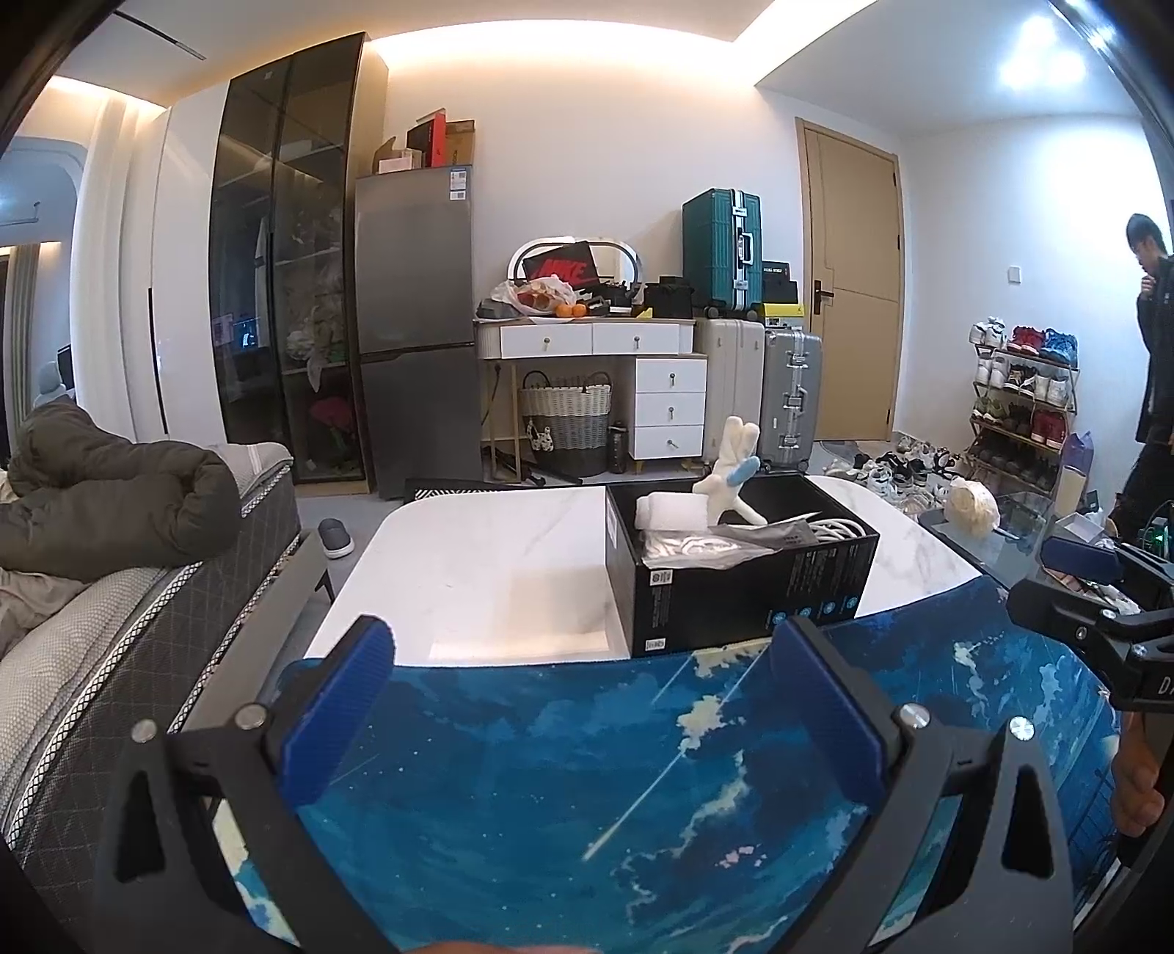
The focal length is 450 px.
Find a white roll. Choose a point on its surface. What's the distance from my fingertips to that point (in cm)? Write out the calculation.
Where the fingertips would meet: at (580, 605), depth ≈ 13.1 cm
White roll: at (665, 511), depth ≈ 26.1 cm
Forward = object depth - fingertip depth = 26.1 - 13.1 = 13.0 cm
Right of the fingertips ≈ 4.9 cm
Down from the fingertips ≈ -2.1 cm
Straight-line distance = √(forward² + right² + down²) = √(13.0² + 4.9² + (-2.1)²) = 14.1 cm
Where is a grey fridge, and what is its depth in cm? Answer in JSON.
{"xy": [415, 323], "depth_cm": 161.0}
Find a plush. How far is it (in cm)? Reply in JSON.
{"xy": [727, 478], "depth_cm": 30.4}
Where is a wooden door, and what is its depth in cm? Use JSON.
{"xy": [852, 294], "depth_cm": 226.5}
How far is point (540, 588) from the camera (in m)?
0.33
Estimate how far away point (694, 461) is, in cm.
211.9
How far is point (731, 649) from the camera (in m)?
0.26
